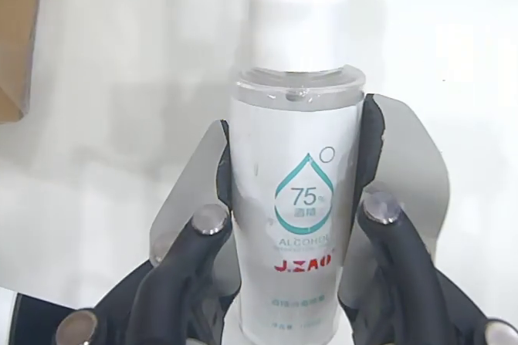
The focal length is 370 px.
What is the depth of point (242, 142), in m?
0.105
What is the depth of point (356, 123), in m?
0.107
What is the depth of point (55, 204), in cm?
19.8
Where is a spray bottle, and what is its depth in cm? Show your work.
Location: (297, 102)
Opposite edges: (231, 104), (360, 116)
Span in pixels = √((360 − 231)² + (116 − 104)²) = 130 px
Real span ≈ 3.6 cm
Distance = focal length × real span ÷ span in pixels = 370 × 3.6 ÷ 130 = 10.2 cm
